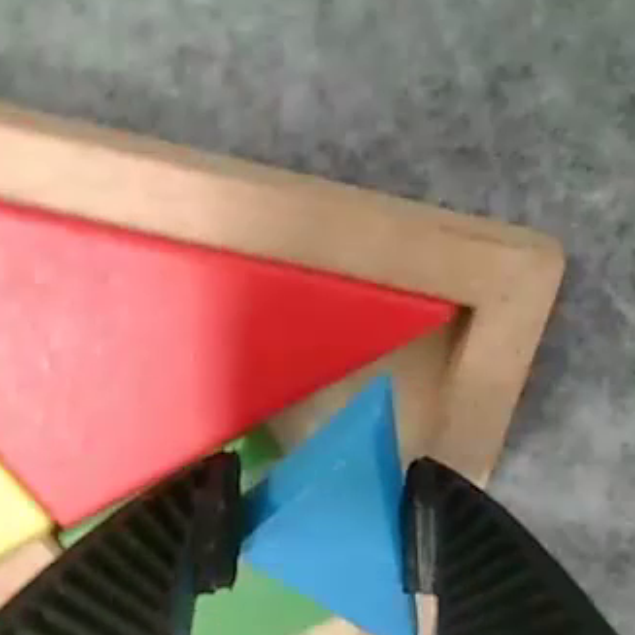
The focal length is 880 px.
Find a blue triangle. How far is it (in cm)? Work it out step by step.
Position in the image: (325, 511)
Edges: (248, 531), (399, 516)
Span in pixels = sqrt((399 - 248)**2 + (531 - 516)**2) = 152 px
True span ~ 2.0 cm
Distance from the camera = focal length * true span / span in pixels = 880 * 2.0 / 152 = 11.6 cm
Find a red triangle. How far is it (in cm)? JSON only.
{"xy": [105, 354], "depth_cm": 12.5}
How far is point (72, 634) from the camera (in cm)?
9.1
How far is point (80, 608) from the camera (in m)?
0.095
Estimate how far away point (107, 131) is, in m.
0.120
